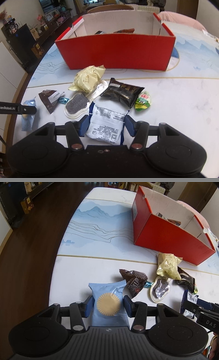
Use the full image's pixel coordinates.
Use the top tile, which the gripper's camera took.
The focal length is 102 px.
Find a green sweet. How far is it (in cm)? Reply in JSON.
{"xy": [143, 101], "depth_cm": 18.8}
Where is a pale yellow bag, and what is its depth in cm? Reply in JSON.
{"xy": [87, 80], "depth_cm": 20.2}
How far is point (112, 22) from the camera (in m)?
0.32
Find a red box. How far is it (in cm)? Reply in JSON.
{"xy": [117, 52], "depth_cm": 21.4}
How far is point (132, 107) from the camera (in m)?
0.20
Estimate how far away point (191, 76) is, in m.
0.22
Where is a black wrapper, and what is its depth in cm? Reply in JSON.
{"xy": [121, 93], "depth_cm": 19.5}
